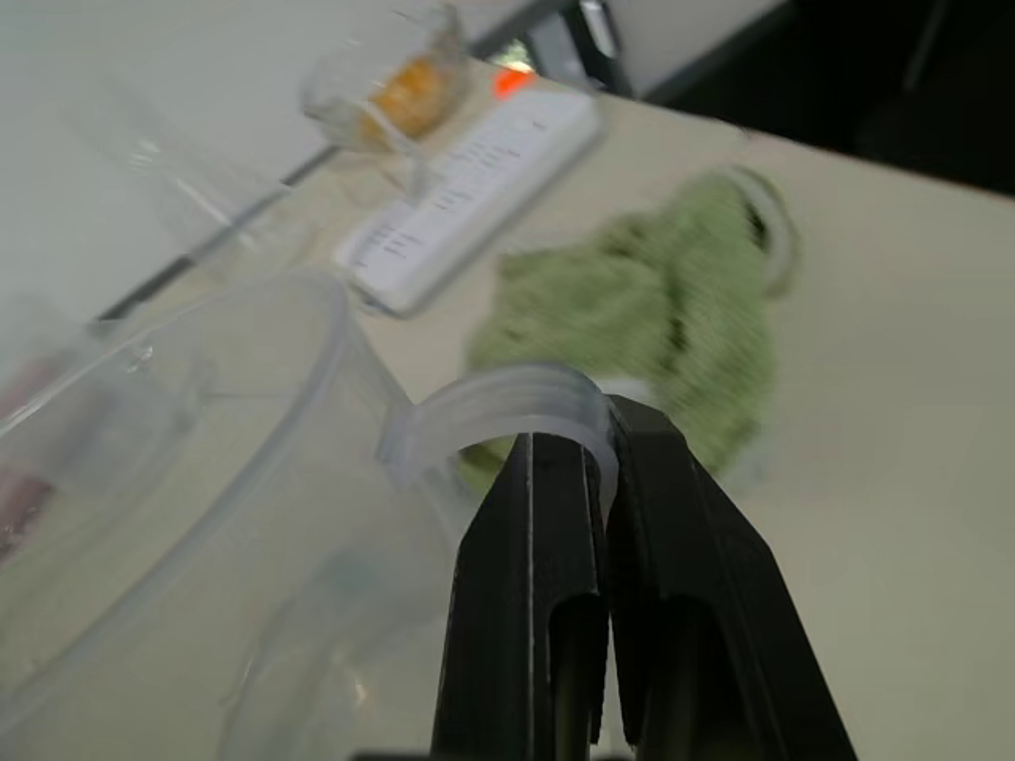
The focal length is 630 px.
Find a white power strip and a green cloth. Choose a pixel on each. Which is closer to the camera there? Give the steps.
White power strip: pixel (524, 146), depth ≈ 39.1 cm
Green cloth: pixel (654, 300), depth ≈ 21.9 cm
Comparison: 21.9 < 39.1
Closer: green cloth
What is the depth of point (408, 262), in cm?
36.7
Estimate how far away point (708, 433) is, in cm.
20.0
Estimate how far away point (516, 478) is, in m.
0.072
